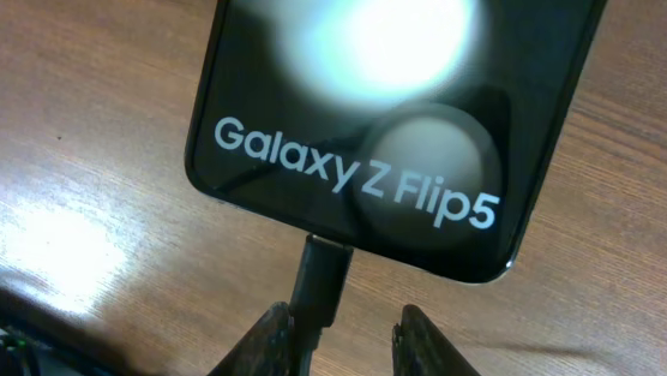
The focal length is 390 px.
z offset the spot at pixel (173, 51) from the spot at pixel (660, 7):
0.078 m
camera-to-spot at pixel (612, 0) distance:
0.285 m
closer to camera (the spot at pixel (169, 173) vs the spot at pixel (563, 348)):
The spot at pixel (563, 348)
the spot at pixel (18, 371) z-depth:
0.321 m
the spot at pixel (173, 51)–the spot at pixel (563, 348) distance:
0.404 m
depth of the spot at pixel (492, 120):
0.070 m
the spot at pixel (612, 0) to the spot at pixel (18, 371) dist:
0.549 m
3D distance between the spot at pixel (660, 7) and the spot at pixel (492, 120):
0.326 m
